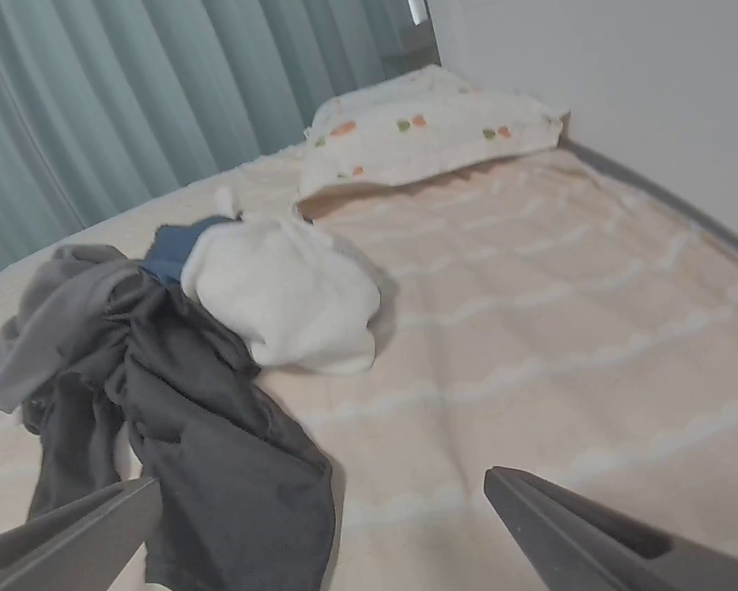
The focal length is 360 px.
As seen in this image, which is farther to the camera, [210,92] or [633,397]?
[210,92]

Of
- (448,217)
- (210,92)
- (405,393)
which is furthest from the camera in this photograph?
(210,92)

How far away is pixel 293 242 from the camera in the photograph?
297 mm

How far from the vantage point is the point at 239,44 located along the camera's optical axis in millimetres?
1121

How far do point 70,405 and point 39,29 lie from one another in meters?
1.728

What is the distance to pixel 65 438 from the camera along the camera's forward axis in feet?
0.787

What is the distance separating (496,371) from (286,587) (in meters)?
0.190

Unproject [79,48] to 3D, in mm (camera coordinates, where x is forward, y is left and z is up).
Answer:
(987, 1128, 1022)

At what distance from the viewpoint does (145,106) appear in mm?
1184

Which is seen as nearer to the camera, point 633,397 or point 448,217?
point 633,397

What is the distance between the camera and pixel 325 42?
119.6 centimetres

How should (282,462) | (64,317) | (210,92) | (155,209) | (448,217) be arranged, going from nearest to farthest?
(282,462) → (64,317) → (448,217) → (155,209) → (210,92)

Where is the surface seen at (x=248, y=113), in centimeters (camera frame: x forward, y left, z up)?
(127.6, 45.6, 71.9)

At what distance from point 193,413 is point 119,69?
156.2cm

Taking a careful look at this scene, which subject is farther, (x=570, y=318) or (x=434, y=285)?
(x=434, y=285)

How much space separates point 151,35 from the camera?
3.383 ft

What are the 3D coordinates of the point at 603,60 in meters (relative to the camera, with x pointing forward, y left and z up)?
(0.336, -0.276, 0.263)

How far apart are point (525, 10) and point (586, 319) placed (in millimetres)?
476

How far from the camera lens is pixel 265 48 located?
1146 mm

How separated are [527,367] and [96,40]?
1747mm

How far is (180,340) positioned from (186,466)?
0.334 ft

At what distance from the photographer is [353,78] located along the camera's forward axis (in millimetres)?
1298

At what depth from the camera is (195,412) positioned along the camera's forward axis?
8.81 inches
